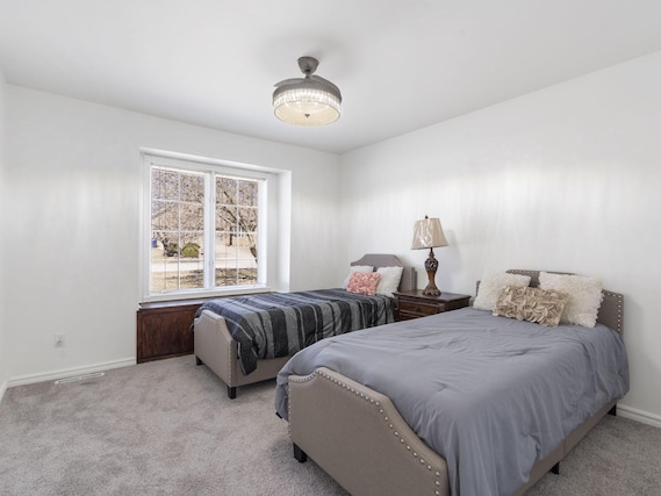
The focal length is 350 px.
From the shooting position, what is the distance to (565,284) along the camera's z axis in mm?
2528

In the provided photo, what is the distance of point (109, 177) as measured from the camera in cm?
343

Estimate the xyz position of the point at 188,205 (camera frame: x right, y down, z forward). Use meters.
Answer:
(-1.70, -0.52, 4.20)

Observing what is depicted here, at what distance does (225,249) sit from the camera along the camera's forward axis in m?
4.49

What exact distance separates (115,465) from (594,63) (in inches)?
160

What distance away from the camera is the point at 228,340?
2749 mm

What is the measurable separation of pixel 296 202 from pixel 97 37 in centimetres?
275

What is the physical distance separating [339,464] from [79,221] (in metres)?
3.17

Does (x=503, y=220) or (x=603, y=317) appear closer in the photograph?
(x=603, y=317)

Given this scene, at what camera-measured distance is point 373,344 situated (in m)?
1.94

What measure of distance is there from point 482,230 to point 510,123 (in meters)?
1.00

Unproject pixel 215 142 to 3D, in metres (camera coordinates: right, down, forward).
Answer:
(-1.33, -1.23, 4.05)

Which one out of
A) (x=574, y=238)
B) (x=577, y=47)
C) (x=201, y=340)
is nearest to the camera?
(x=577, y=47)

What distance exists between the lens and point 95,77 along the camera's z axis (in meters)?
2.83

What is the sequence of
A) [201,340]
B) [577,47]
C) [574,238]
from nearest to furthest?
[577,47]
[574,238]
[201,340]

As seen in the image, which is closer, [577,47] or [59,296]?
[577,47]

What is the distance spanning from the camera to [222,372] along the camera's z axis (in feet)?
9.25

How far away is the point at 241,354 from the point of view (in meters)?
2.67

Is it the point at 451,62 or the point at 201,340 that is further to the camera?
the point at 201,340

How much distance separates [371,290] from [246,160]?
2.20 m

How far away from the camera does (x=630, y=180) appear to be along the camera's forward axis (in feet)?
8.04

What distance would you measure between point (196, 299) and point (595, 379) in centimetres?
375

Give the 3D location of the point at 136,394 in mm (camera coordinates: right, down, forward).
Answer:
(-1558, 1177, 2817)
